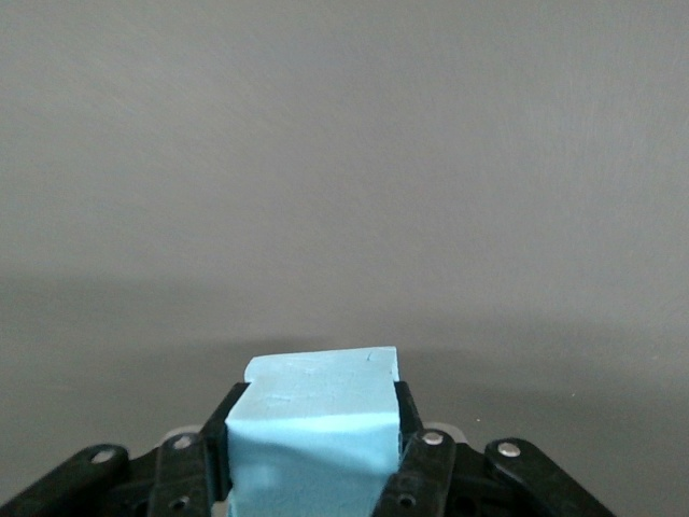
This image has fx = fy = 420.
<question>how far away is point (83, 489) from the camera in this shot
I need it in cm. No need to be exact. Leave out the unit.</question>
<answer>10</answer>
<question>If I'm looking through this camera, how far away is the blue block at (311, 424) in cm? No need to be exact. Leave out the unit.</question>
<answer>13</answer>
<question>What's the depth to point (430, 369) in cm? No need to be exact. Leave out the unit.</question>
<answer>26</answer>
